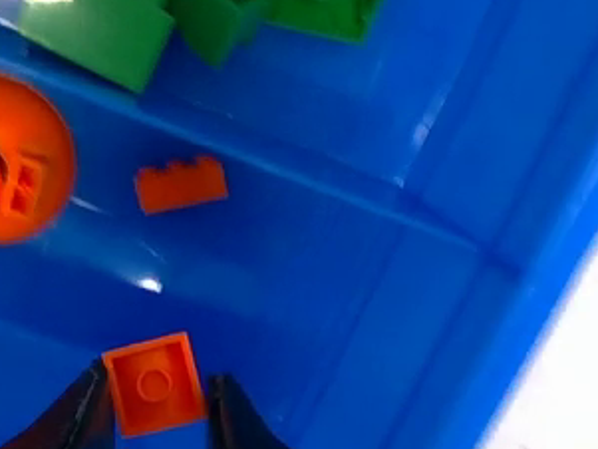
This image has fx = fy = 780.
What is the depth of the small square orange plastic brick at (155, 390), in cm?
14.4
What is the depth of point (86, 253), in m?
0.23
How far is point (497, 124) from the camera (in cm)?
18.4
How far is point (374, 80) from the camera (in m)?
0.21
